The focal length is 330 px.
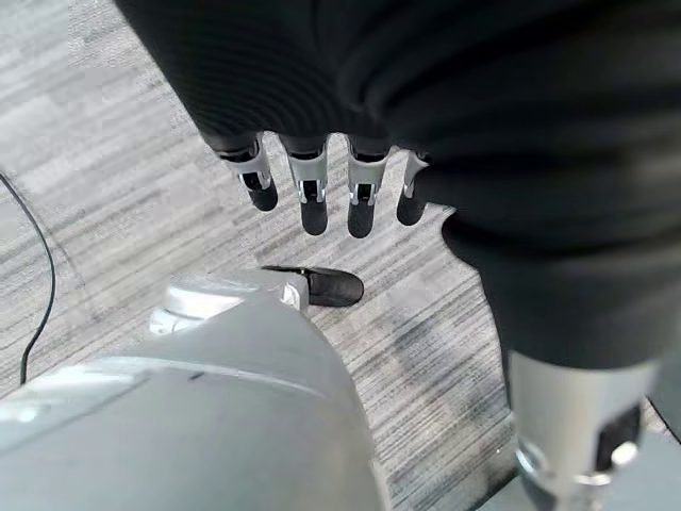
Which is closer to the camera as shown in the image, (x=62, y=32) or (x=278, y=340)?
(x=278, y=340)

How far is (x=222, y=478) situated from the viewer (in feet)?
0.322

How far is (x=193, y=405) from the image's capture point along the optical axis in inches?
5.02

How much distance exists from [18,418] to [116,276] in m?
0.427

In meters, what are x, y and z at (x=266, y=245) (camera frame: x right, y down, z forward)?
(-0.127, -0.047, 0.520)

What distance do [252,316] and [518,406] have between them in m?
0.179

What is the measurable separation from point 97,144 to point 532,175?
0.625 meters

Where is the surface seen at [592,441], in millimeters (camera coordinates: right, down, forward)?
(54, 36, 73)

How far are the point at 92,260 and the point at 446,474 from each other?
0.625 m

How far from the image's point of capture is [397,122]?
0.056 m

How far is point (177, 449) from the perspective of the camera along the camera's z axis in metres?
0.105

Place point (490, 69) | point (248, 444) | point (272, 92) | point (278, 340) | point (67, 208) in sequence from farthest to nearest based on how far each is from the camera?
point (67, 208) → point (278, 340) → point (248, 444) → point (272, 92) → point (490, 69)

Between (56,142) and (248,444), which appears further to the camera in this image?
(56,142)

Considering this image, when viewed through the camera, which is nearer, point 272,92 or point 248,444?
point 272,92

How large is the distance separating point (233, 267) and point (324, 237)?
0.148 m

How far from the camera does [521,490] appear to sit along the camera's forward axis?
1.594 feet

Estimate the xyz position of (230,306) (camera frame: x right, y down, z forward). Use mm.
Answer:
(-88, 23, 248)

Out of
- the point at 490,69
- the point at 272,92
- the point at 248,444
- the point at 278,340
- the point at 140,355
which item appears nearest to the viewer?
the point at 490,69

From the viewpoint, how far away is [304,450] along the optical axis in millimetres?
121

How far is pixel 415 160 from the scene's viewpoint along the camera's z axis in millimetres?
131

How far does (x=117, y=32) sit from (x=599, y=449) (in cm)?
73.1

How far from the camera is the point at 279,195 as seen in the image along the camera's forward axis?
0.531 meters

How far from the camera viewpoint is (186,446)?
0.350ft
